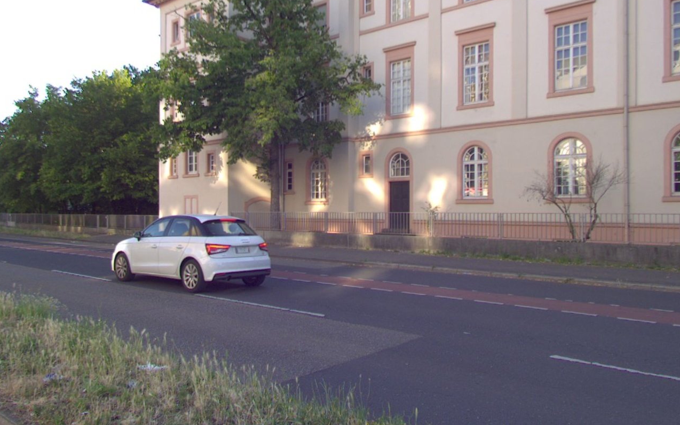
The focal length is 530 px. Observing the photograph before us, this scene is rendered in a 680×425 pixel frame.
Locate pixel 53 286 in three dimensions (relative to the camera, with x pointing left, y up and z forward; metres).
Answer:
(5.79, -1.47, 10.37)

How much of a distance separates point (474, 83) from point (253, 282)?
1609 centimetres

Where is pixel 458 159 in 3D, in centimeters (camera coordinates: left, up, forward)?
(-479, 213, 2223)

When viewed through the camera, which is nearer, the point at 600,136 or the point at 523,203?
the point at 600,136

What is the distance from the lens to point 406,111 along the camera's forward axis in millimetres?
24059

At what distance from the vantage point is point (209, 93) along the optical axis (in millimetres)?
21903

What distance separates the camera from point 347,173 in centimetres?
2525

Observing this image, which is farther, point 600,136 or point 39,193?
point 39,193

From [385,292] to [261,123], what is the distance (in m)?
10.4

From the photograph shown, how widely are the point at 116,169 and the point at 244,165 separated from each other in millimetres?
11711

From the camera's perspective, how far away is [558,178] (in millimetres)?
17206

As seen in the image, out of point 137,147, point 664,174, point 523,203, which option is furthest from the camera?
point 137,147

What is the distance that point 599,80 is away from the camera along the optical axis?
754 inches

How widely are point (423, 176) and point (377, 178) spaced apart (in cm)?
237

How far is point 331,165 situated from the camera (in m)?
25.8

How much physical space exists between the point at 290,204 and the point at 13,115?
1223 inches

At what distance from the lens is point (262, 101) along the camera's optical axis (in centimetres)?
1907

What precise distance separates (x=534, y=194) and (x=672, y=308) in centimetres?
1151

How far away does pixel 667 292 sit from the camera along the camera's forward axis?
36.4 feet

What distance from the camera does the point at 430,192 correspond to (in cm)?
2301

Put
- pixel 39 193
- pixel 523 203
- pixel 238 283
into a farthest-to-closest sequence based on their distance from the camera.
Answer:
pixel 39 193, pixel 523 203, pixel 238 283

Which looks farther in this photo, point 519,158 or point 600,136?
point 519,158

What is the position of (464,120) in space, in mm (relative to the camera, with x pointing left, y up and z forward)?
(-5041, 3652, 22151)
